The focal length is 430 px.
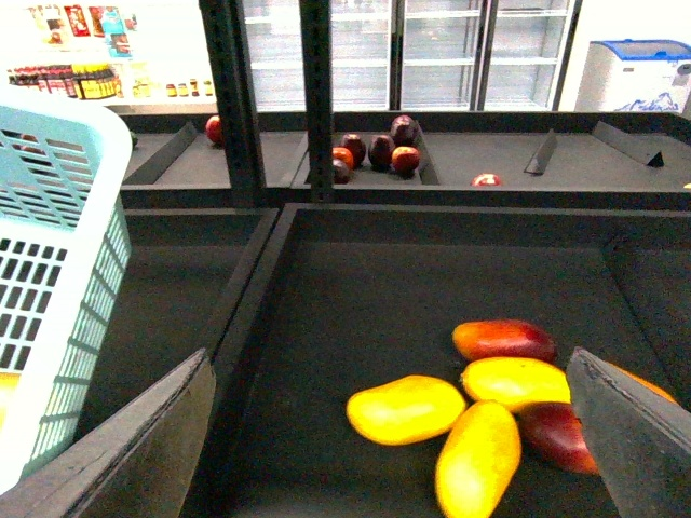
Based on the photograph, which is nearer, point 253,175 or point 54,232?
point 54,232

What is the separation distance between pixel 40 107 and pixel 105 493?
1.101 ft

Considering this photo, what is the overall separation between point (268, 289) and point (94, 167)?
1.175 feet

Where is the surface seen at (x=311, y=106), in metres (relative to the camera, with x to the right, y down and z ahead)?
(-0.063, -0.287, 0.780)

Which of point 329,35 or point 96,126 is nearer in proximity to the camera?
point 96,126

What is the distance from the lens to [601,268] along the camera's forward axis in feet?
2.56

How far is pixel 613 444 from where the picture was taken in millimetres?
84

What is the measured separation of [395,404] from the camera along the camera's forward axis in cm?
47.3

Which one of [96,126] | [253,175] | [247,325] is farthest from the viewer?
[253,175]

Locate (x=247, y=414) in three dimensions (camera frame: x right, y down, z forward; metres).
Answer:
(-0.121, 0.187, 0.530)

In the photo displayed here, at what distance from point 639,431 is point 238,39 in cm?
80.4

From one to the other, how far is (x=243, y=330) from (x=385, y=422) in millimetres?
219

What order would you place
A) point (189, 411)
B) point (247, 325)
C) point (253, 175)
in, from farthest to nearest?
point (253, 175) > point (247, 325) > point (189, 411)

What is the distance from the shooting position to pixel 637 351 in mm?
611

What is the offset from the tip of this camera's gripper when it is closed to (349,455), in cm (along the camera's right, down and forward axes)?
(-0.4, 19.1, 37.6)

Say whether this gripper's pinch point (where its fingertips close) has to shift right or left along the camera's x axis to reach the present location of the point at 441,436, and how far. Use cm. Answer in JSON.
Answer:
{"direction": "right", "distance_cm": 9.9}

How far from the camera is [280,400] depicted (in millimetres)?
547

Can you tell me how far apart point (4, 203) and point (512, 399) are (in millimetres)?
550

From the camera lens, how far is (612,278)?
754 mm

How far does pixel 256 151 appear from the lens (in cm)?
85.2

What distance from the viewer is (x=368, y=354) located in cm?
61.0

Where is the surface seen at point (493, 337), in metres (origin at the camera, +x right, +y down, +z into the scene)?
(0.194, 0.096, 0.563)

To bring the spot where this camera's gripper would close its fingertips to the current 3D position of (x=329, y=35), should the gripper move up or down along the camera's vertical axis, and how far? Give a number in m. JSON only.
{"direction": "up", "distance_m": 0.404}

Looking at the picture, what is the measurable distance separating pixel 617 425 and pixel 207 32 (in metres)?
0.79

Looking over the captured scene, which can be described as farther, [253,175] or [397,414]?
[253,175]

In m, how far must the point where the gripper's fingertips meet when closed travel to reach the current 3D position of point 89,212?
0.25

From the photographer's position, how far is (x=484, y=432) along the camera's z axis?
425 millimetres
